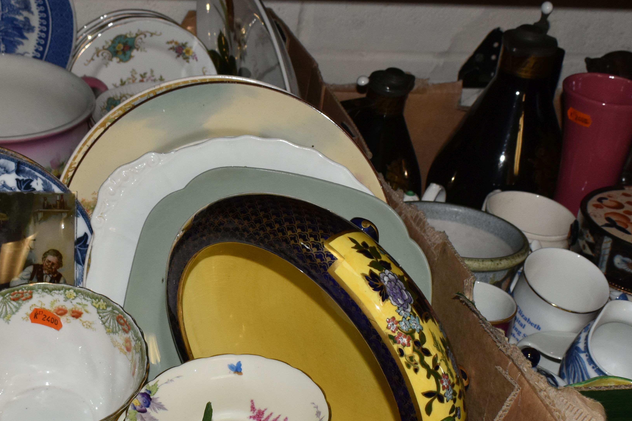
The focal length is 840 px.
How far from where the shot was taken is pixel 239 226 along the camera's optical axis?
22.1 inches

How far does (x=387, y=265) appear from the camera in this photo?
527 millimetres

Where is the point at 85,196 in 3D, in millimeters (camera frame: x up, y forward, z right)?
(13, 742, -207)

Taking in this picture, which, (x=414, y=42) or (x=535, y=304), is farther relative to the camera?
(x=414, y=42)

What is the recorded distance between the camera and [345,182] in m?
0.73

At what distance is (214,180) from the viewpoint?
2.25 feet

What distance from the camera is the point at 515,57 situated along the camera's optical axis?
36.0 inches

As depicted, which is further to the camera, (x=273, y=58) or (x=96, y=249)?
(x=273, y=58)

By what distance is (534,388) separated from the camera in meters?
0.52

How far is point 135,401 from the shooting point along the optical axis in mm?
582

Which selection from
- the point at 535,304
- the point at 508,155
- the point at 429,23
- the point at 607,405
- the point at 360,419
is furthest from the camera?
the point at 429,23

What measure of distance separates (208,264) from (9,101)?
328 millimetres

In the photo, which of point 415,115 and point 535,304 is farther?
point 415,115

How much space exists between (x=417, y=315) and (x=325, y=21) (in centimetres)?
74

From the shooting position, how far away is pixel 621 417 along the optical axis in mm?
548

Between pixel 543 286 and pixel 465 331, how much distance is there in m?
0.23

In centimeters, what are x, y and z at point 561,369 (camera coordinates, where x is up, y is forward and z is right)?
(-13, 71, 20)

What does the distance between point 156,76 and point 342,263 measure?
60 centimetres

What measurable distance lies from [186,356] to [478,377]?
0.21m

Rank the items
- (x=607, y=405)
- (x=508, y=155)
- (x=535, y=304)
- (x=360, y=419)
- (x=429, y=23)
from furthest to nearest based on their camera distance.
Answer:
1. (x=429, y=23)
2. (x=508, y=155)
3. (x=535, y=304)
4. (x=360, y=419)
5. (x=607, y=405)

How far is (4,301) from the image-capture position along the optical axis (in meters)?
0.65

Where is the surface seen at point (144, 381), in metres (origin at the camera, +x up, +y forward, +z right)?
(-0.13, 0.61, -0.13)

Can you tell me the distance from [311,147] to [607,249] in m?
0.29
